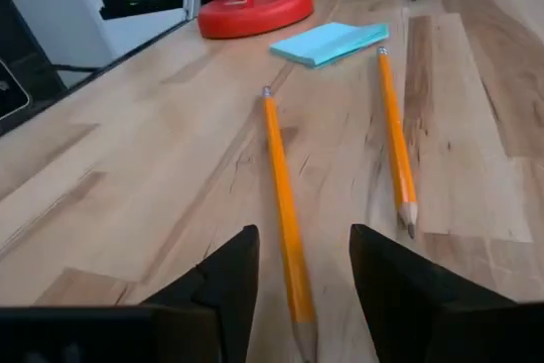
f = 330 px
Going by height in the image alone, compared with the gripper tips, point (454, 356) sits lower.
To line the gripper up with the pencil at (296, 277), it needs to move 0.3 centimetres left.
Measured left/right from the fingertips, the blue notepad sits 4.2 centimetres right.
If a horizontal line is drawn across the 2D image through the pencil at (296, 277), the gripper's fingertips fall above it.
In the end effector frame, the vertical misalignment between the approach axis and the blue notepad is 7.2 centimetres up.
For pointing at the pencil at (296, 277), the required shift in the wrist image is down.
